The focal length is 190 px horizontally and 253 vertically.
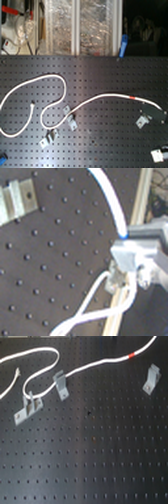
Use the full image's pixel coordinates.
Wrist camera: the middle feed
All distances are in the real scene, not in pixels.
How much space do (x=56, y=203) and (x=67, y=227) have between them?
0.029 metres

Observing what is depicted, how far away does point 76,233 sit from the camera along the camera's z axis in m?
0.273

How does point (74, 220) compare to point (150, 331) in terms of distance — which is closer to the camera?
point (74, 220)

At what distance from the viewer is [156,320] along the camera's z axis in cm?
44.9

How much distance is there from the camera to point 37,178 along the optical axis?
233 mm

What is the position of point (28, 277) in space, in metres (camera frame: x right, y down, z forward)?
(-0.068, 0.024, 0.231)

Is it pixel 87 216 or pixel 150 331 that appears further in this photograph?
pixel 150 331

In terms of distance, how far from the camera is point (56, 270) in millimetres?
255

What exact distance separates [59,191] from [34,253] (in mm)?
72

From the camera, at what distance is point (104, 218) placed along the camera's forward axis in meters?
0.306

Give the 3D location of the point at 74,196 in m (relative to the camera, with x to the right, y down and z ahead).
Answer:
(-0.013, -0.059, 0.269)

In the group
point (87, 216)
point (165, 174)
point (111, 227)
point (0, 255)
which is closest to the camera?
point (0, 255)

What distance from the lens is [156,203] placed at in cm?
102.7

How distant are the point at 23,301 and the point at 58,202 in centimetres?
10.7

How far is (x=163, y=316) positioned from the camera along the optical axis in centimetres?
46.9

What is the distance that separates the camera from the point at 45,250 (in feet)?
0.800

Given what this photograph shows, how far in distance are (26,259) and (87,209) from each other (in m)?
0.108
